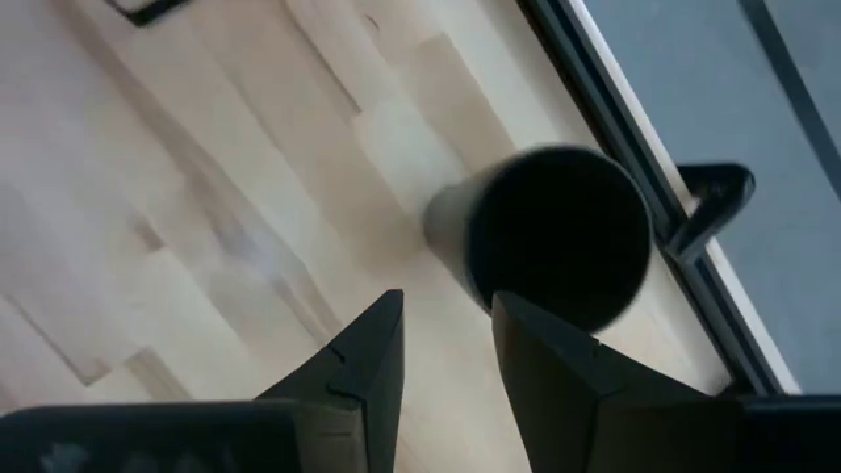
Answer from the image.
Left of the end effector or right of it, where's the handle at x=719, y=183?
That's right.
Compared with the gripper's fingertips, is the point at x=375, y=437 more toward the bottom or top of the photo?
The point at x=375, y=437 is nearer the bottom of the photo than the gripper's fingertips.
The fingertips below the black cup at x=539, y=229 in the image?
Yes.
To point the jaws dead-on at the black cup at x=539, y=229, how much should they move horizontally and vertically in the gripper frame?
Move 6 centimetres right and 3 centimetres down.
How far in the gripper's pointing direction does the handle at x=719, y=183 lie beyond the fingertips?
About 19 centimetres along the axis.
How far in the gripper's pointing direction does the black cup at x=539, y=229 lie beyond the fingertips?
Estimated 14 centimetres.
